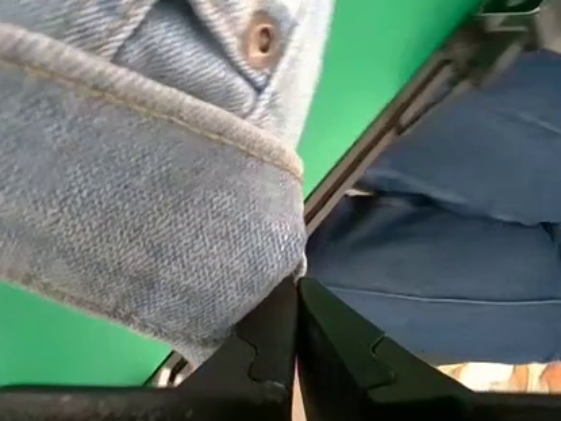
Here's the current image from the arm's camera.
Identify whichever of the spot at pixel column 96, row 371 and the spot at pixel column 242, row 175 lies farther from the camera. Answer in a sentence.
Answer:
The spot at pixel column 96, row 371 is more distant.
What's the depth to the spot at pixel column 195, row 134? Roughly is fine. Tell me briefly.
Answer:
Around 9cm.
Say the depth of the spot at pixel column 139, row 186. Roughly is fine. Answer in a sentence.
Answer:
The depth is 9cm.
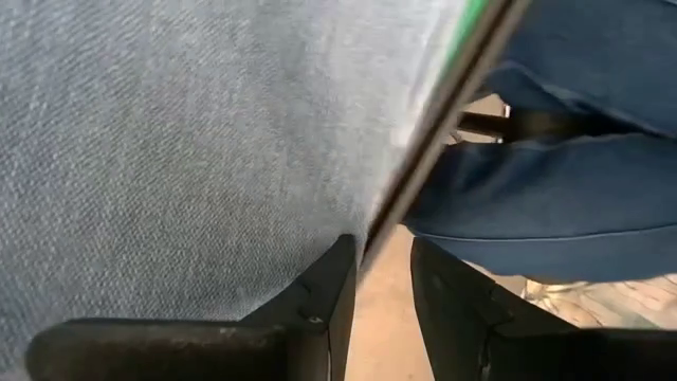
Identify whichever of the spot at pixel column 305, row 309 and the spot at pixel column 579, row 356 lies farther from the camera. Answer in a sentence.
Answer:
The spot at pixel column 305, row 309 is more distant.
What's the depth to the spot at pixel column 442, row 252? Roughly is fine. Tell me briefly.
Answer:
Around 9cm.
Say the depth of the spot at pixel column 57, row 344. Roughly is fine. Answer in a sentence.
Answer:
The depth is 4cm.
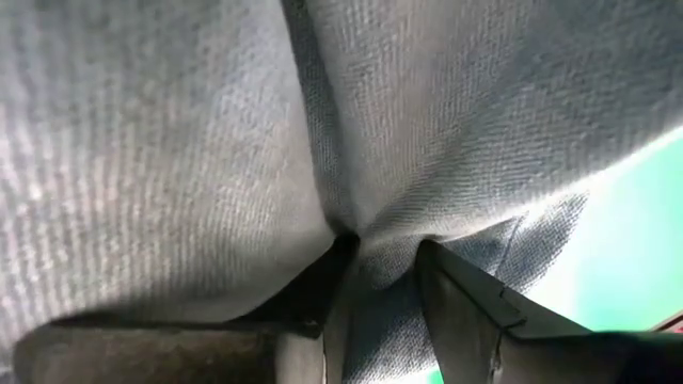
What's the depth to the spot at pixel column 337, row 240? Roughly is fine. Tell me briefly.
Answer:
Around 10cm.
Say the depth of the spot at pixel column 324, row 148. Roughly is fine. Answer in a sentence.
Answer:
The depth is 8cm.
